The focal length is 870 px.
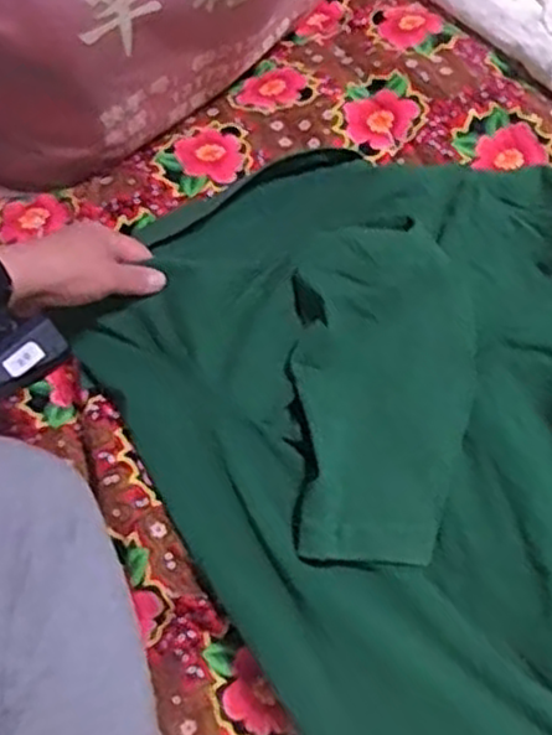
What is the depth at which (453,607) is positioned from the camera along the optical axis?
561 millimetres

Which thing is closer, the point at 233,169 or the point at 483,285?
the point at 483,285

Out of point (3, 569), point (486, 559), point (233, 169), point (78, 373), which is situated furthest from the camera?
point (233, 169)

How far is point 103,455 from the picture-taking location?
59.1cm

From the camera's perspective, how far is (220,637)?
0.581 meters

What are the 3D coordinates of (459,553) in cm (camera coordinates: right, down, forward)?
(11.4, 11.1, 56.7)

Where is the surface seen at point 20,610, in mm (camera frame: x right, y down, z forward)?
(-134, 124, 483)

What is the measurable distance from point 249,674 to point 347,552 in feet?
0.325

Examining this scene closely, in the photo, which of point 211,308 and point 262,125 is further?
point 262,125

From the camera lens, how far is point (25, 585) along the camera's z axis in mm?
487

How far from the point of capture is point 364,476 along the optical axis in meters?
0.575

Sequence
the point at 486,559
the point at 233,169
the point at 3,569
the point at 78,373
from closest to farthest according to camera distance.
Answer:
the point at 3,569, the point at 486,559, the point at 78,373, the point at 233,169

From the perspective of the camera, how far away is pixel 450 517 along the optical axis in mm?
573

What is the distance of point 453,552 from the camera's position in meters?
0.567

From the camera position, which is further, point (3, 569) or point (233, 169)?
point (233, 169)

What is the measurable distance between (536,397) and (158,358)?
0.254 metres

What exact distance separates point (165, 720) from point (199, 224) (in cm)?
32.9

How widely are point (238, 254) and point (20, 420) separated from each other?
192 millimetres

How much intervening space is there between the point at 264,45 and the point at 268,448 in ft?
1.209

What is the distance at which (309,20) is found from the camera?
30.97 inches

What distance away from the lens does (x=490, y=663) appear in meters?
0.553

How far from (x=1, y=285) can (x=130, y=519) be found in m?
0.171

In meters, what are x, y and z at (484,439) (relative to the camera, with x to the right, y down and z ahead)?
(0.135, 0.044, 0.581)
